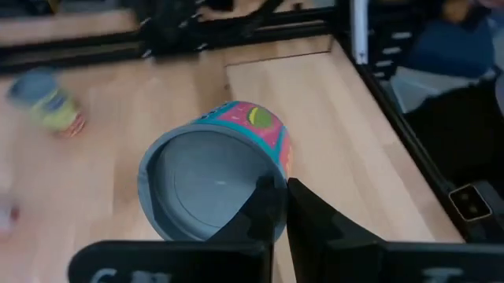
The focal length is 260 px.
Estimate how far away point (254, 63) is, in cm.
45.7
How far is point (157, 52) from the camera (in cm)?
50.4
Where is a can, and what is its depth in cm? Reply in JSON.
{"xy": [35, 93], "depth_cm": 35.0}
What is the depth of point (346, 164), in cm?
36.0
